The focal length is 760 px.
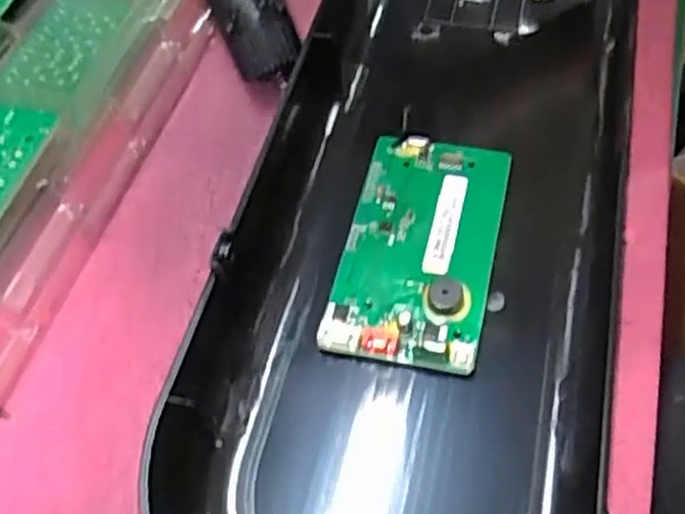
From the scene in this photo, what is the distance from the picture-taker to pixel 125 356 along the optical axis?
306 millimetres

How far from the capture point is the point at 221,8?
34.5 cm

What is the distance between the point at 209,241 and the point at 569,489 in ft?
0.586

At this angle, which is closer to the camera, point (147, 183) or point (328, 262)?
point (328, 262)

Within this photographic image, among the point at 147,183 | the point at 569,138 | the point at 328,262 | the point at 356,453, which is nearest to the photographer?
the point at 356,453

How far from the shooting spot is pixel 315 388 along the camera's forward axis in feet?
0.956

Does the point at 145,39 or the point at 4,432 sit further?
the point at 145,39

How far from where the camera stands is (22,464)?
28.7 centimetres

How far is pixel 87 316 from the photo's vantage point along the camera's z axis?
0.318 metres

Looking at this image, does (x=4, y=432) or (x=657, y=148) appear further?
(x=657, y=148)

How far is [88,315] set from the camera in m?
0.318

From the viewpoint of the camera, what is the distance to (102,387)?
30.1 cm

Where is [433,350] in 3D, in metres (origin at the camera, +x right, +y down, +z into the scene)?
(0.034, 0.034, 0.279)

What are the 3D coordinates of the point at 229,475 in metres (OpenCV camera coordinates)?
(-0.039, 0.076, 0.274)

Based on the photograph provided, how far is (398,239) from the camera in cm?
31.4

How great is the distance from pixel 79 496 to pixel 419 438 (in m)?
0.121

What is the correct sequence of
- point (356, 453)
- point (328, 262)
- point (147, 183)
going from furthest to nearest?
point (147, 183)
point (328, 262)
point (356, 453)

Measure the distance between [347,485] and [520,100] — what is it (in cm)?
30.6

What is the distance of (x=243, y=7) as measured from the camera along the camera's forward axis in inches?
13.53

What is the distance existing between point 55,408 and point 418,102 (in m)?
0.299

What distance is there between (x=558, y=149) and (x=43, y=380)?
33.5 cm

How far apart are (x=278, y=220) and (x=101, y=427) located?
0.106m

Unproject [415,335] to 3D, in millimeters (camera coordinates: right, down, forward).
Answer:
(28, 29, 286)
